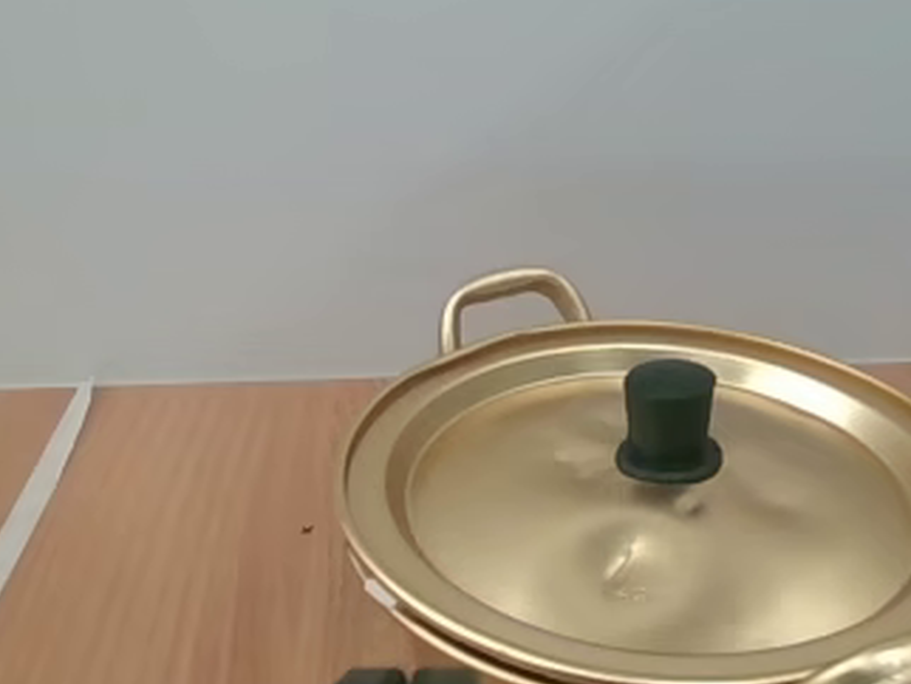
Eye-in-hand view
Using screen coordinates where y increases downward, is the dy needed to move a cursor from the small black knob seen at <669, 394> to the lid seen at <626, 507> negative or positive?
a: positive b: negative
a

Which side of the small black knob seen at <669, 394> do I nudge, left or right, so it ends up farther from the middle of the image?
a: left b: right
a

If the picture were mirrored top-to-bottom, would the small black knob seen at <669, 394> then sit nearer the top edge than the lid seen at <626, 507>?
a: no b: yes
a

